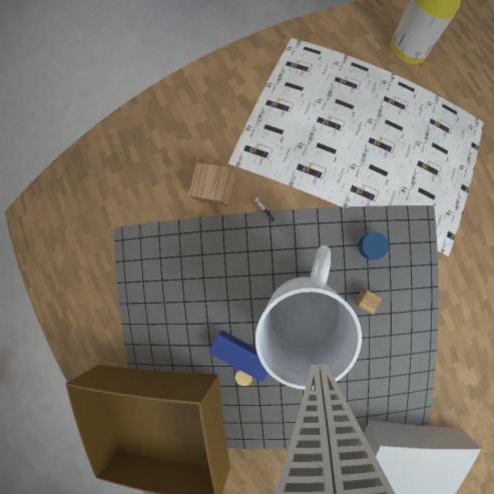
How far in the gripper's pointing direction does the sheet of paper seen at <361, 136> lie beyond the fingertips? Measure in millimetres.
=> Approximately 268 mm.
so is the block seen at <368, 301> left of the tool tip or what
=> Nope.
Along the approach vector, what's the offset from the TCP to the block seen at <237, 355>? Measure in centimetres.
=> Approximately 14.7 cm.
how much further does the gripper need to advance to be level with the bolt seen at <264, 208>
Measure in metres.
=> Approximately 0.227 m.
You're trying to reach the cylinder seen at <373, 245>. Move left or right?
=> Right.
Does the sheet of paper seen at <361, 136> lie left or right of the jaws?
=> Right.
